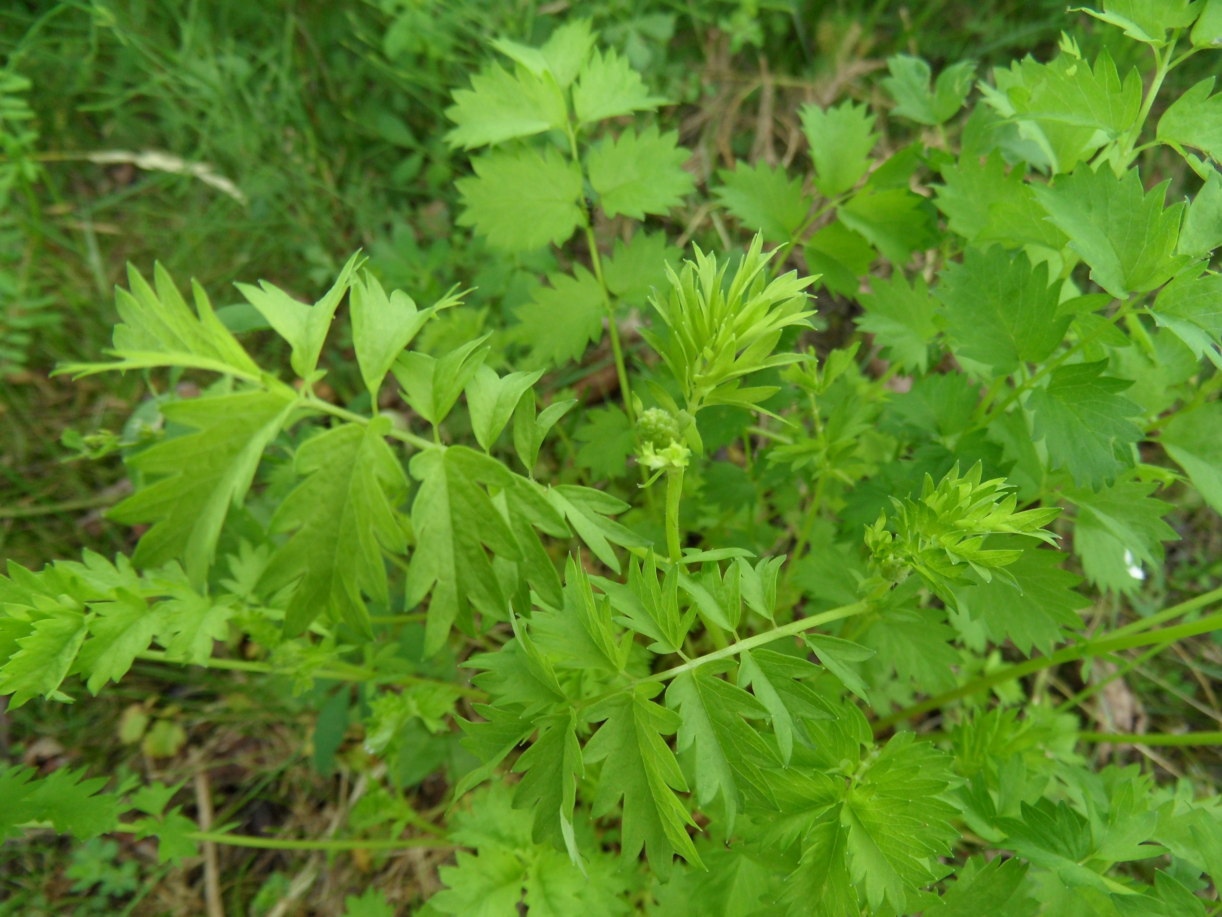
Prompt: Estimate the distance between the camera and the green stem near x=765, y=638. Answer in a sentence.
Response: The green stem near x=765, y=638 lies at roughly 122 mm from the camera.

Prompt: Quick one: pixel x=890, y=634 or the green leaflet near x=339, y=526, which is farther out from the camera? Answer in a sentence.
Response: Between the green leaflet near x=339, y=526 and pixel x=890, y=634, the greater distance from the camera belongs to pixel x=890, y=634.

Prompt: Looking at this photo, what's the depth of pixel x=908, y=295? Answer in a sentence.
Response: Seen from the camera, pixel x=908, y=295 lies at a depth of 170 mm.

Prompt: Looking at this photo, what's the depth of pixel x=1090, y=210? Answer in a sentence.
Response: In this image, the depth of pixel x=1090, y=210 is roughly 135 mm.

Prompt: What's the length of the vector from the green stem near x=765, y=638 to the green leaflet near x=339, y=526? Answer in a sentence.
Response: In the real scene, the green stem near x=765, y=638 and the green leaflet near x=339, y=526 are separated by 61 mm, point to point.

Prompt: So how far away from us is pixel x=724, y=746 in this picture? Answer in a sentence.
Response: In this image, the depth of pixel x=724, y=746 is roughly 117 mm.

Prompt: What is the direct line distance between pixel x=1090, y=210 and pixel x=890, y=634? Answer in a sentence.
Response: The distance separating pixel x=1090, y=210 and pixel x=890, y=634 is roughly 79 mm.

